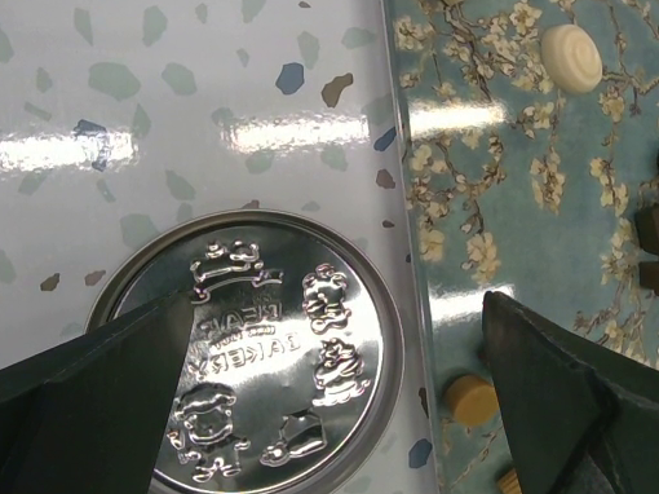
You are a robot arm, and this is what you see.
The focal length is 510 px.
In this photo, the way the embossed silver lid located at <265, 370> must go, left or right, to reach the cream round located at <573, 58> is right.
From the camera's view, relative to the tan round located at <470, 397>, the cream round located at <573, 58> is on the right.
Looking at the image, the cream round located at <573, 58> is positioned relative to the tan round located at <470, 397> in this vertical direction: up.
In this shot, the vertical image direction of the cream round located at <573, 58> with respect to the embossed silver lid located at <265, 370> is up.
